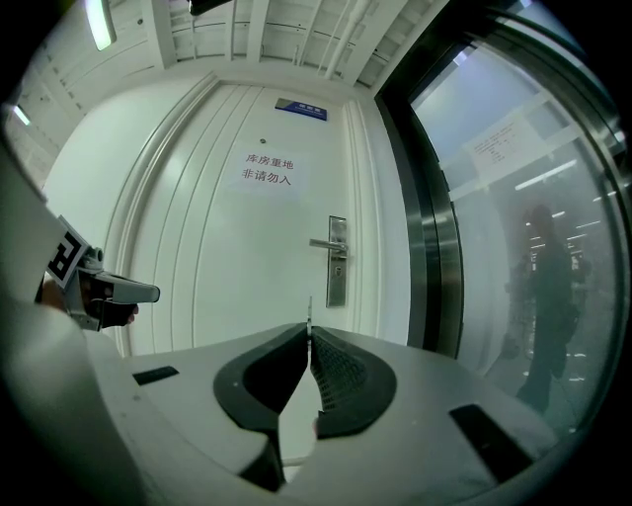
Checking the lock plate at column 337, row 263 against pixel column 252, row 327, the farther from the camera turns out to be the lock plate at column 337, row 263.
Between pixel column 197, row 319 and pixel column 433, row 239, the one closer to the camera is pixel column 197, row 319.
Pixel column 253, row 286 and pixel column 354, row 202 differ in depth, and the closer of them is pixel column 253, row 286.
